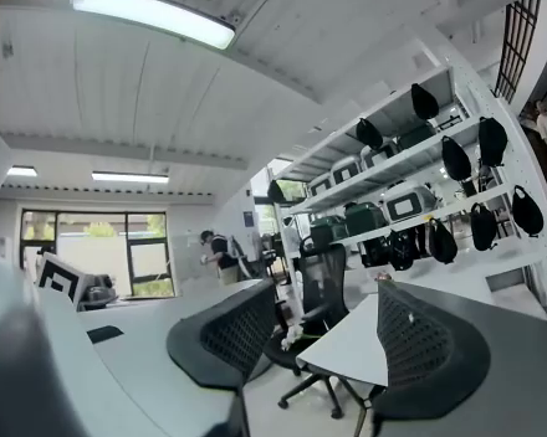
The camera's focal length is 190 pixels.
**What is the distance between the surface at (387, 252) and the surface at (272, 67), measured point to point? Give it in feet. Tell me briefly.**
Measured point to point, the surface at (387, 252) and the surface at (272, 67) are 8.0 feet apart.

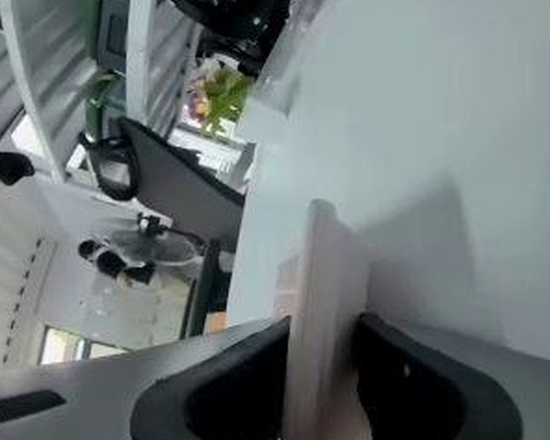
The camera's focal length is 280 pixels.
**What is the distance between the surface at (497, 294) and the surface at (110, 145), measured point to point? Give it in feet. Tell me briefly.**
Measured point to point, the surface at (497, 294) and the surface at (110, 145) are 2.9 feet apart.

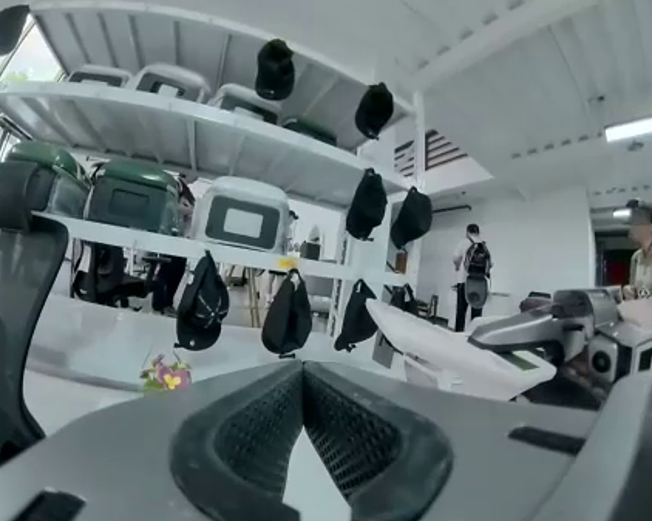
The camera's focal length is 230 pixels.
**What is the distance between the surface at (411, 282) and the surface at (272, 73), measured point to point? Give it in feet. Tell me briefly.**
Measured point to point, the surface at (411, 282) and the surface at (272, 73) are 3.1 feet apart.

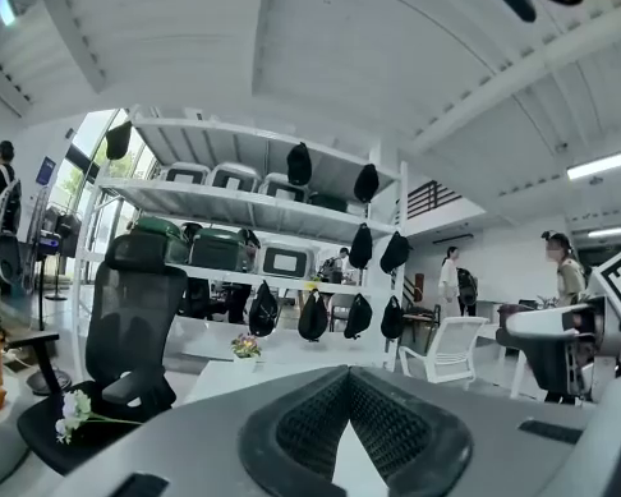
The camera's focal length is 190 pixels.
**What is the distance between the surface at (284, 160) and the surface at (413, 230), measured point to point? Give it in feet. Tell me briefly.**
Measured point to point, the surface at (284, 160) and the surface at (413, 230) are 13.8 feet apart.

